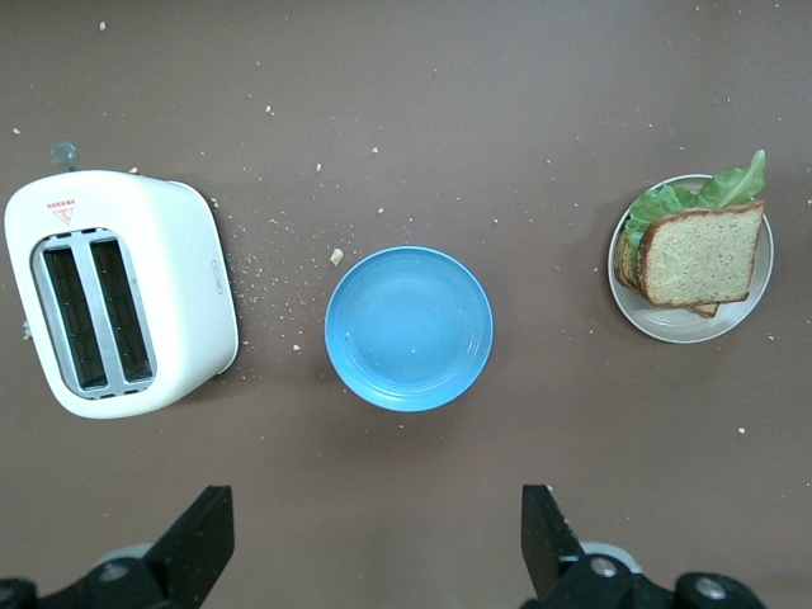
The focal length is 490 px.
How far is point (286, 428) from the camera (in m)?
0.618
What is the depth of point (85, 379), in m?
0.443
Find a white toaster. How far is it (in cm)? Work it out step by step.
Pixel: (117, 253)
Edge pixels: (95, 170), (154, 409)
Span in the image = sqrt((154 - 95)**2 + (409 - 170)**2) = 246 px
Real span ~ 21.4 cm
Distance = focal length * real span / span in the image = 490 * 21.4 / 246 = 42.6 cm
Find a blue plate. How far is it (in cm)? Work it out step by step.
Pixel: (410, 320)
Edge pixels: (325, 329), (492, 329)
Span in the image = 492 - 325 = 167 px
Real span ~ 19.8 cm
Distance = focal length * real span / span in the image = 490 * 19.8 / 167 = 58.1 cm
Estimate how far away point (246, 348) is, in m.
0.602
